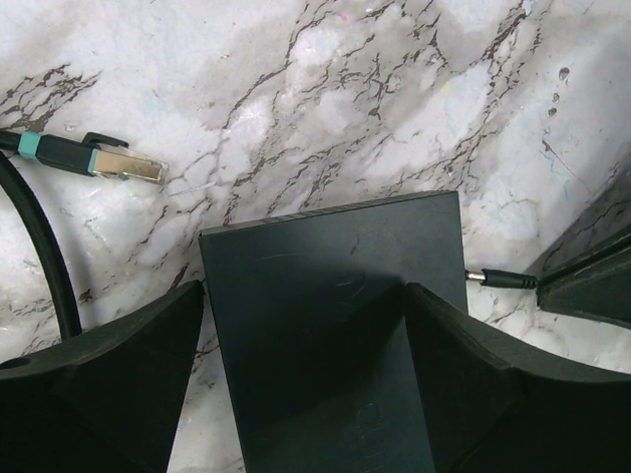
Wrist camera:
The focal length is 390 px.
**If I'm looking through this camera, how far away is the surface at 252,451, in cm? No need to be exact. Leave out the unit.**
14

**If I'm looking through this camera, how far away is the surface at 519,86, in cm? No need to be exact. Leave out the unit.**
18

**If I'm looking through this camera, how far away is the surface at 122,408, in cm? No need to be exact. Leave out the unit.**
9

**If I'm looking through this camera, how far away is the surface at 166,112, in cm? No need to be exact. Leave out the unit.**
14

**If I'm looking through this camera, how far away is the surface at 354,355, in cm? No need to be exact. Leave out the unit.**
15

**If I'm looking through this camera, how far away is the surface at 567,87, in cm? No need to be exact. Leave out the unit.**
19

